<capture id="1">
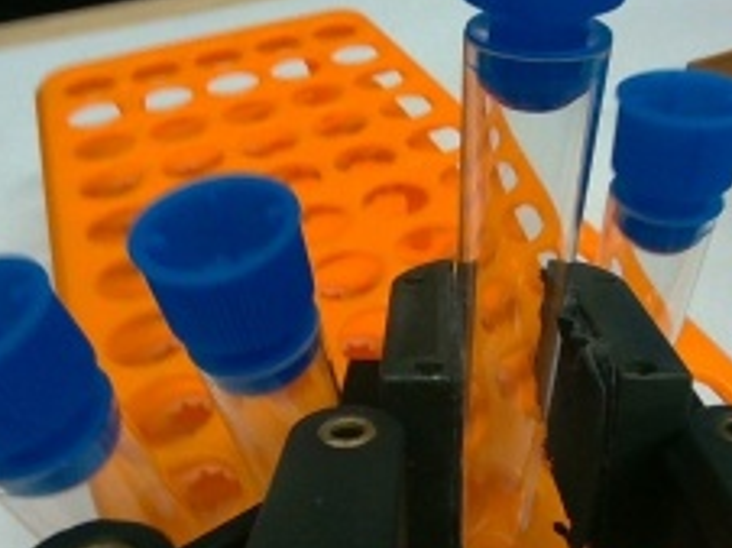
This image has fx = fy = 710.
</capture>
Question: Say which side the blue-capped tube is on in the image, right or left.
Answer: right

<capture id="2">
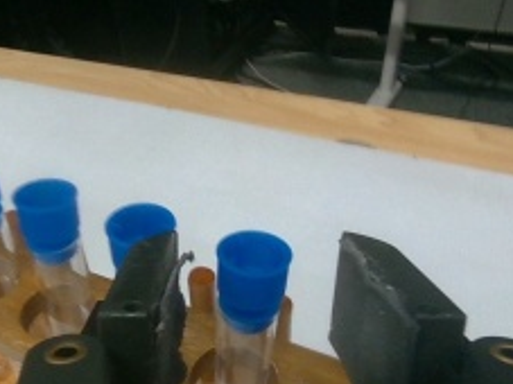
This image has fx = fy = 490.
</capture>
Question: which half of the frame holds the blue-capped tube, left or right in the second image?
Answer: left

